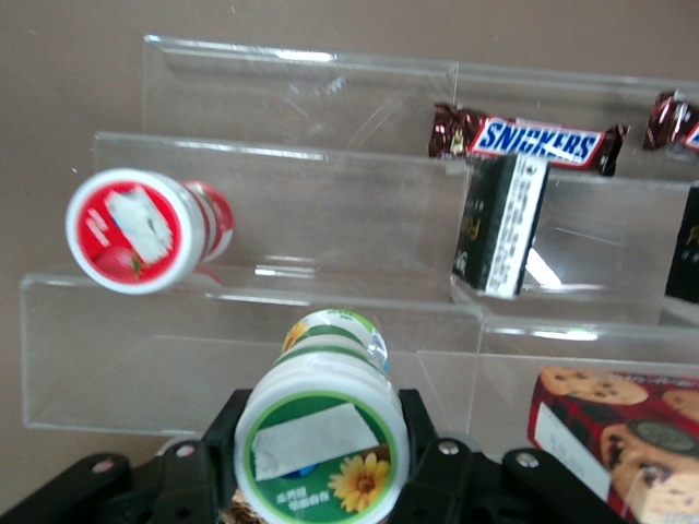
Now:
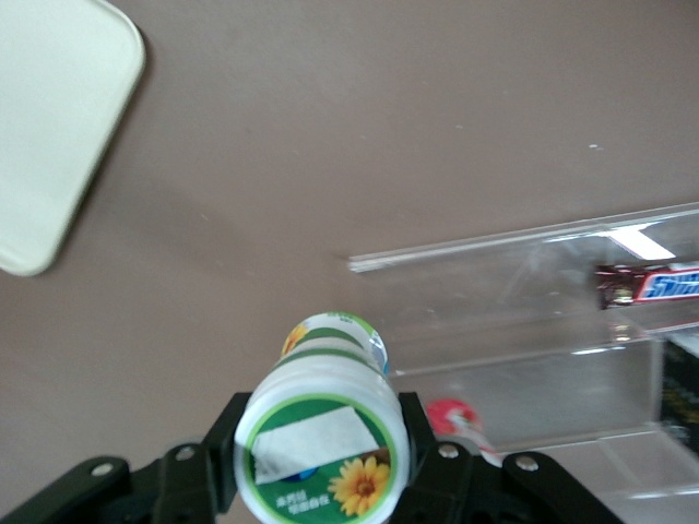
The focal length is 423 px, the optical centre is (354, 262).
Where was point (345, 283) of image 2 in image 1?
[151, 76]
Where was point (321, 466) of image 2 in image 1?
moved
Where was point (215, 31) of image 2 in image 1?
out of view
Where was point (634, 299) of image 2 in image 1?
[469, 149]
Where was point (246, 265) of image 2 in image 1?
[30, 20]
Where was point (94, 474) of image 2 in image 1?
on the gripper
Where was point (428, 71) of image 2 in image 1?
out of view
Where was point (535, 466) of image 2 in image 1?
on the gripper
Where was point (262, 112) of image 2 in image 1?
out of view
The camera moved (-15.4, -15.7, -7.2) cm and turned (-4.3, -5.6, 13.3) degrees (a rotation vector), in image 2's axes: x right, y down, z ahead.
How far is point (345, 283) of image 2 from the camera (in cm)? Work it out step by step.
In image 1: (151, 76)
Lens distortion: small
Without the rotation = (151, 76) rotated by (4.3, 5.6, -13.3) degrees = (154, 94)
Parallax in x = 154 - 345 = -191 px
Pixels from centre = 154 - 354 = -200 px
Depth = (focal length * move right - pixels from centre * move ahead) / parallax = (423 * (-15.4) - (-200) * (-7.2)) / (-191) = (-6514.2 - 1440) / (-191) = -7954.2 / (-191) = 41.6 cm
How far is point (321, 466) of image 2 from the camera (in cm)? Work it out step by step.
In image 1: it moved, so can't triangulate
Depth ~ 12.5 cm
